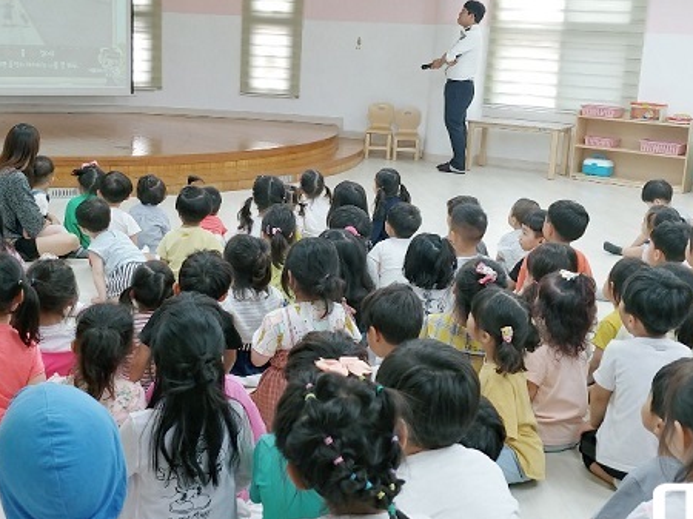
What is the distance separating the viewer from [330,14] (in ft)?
33.4

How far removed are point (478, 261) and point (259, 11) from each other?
8.14 metres

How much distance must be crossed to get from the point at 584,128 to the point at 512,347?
7.13m

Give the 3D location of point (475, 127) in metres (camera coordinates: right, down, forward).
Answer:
(1.39, -1.43, 9.25)

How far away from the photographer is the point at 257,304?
3.11 m

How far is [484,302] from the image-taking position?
254cm

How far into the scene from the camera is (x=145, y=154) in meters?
7.42

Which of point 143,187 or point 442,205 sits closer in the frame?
point 143,187

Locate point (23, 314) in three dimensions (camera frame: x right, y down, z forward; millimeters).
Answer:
(-920, 158, 2414)

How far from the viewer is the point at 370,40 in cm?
1009

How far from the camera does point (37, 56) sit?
30.7ft

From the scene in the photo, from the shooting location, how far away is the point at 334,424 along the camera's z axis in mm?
1324

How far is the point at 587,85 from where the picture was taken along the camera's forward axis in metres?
9.27

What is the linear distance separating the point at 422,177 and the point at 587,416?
573 cm

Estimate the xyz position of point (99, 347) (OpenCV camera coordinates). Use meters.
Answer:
(-0.62, 0.22, 2.15)

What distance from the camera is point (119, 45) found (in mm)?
9790

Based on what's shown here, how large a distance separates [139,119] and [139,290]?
7694mm

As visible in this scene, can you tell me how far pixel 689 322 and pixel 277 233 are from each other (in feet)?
5.19

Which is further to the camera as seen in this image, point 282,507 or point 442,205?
point 442,205

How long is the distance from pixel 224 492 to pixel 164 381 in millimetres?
337

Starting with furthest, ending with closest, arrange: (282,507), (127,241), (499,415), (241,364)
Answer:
(127,241) → (241,364) → (499,415) → (282,507)

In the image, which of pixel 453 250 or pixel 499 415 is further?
pixel 453 250

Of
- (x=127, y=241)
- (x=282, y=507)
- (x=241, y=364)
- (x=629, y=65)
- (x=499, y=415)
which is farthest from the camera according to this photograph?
(x=629, y=65)
